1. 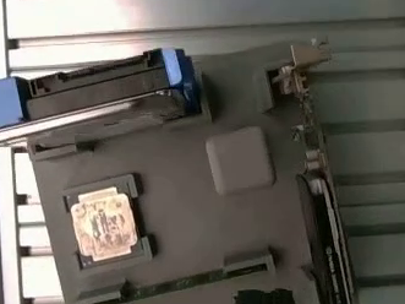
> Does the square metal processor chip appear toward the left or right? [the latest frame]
left
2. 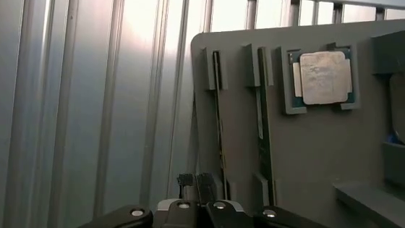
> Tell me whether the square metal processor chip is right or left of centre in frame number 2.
right
